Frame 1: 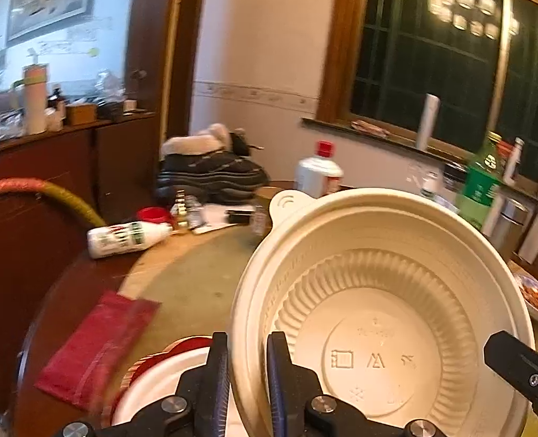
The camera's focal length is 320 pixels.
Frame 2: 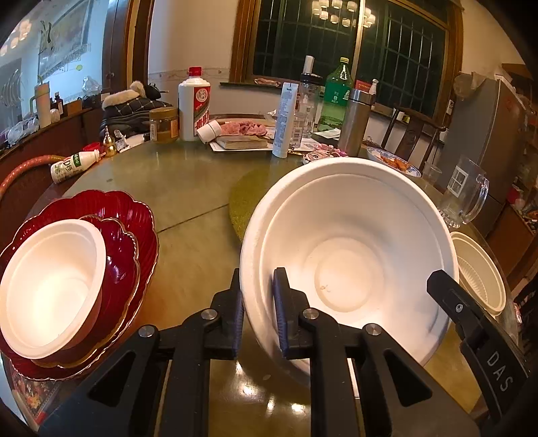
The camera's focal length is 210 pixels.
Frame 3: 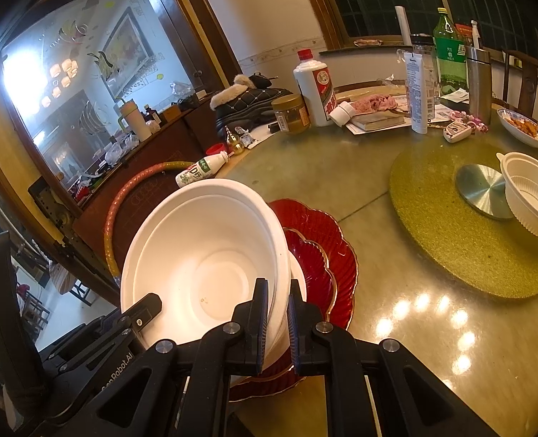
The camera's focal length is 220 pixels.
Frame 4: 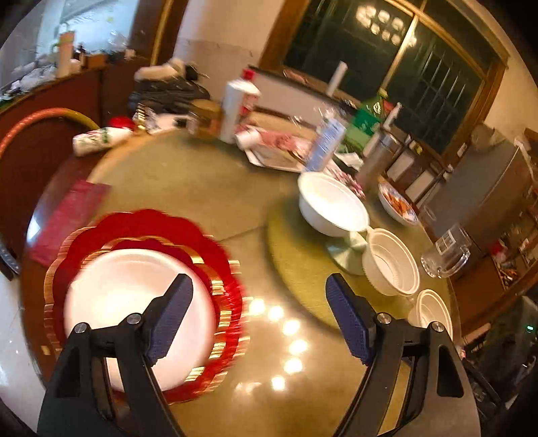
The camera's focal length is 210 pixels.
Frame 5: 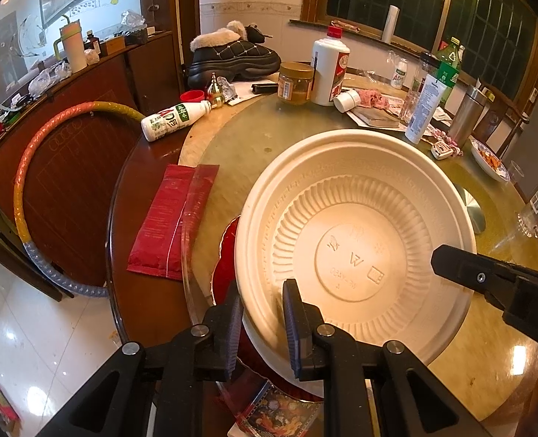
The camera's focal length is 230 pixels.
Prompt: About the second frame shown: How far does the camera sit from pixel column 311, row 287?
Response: 14.8 centimeters

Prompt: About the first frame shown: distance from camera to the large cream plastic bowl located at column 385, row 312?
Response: 16.1 centimeters

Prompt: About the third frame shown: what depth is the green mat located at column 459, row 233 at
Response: 18.5 centimeters

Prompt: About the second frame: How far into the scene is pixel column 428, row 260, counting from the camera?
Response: 12.0 centimeters

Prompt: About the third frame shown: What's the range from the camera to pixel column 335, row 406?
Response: 4.1 centimeters

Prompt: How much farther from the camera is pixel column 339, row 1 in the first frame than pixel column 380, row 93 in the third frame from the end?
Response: 86.6 centimeters

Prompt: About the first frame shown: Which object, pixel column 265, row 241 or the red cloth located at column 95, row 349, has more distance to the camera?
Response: The red cloth located at column 95, row 349

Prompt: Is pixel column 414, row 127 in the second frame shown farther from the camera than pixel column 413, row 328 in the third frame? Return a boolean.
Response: True

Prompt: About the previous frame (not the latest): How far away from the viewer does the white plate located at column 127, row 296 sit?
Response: 17.2 centimeters

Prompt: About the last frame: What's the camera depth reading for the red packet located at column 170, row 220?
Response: 27.5 centimeters

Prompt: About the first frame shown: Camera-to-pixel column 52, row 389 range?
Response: 25.2 centimeters

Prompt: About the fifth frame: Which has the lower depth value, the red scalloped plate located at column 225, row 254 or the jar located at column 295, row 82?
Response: The red scalloped plate

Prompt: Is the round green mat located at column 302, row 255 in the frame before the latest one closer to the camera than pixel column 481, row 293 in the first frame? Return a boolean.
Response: False

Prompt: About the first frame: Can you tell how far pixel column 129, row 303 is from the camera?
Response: 39.7 centimeters

